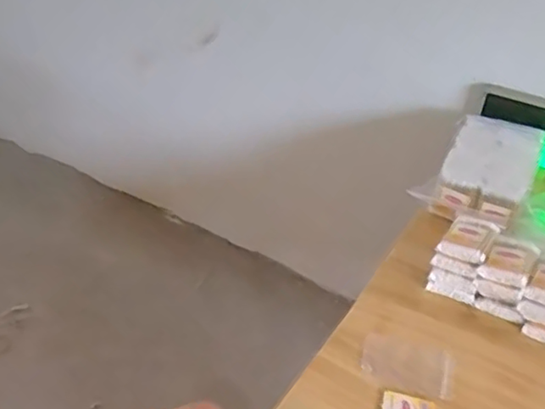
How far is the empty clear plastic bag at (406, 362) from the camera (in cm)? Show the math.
Edges: (361, 355), (451, 376)
Physical span ≈ 10.5 cm
Apparent span = √((451 − 361)² + (376 − 355)²) = 92 px
Focal length ≈ 590 px
Distance = focal length × physical span / apparent span = 590 × 10.5 / 92 = 67.3 cm
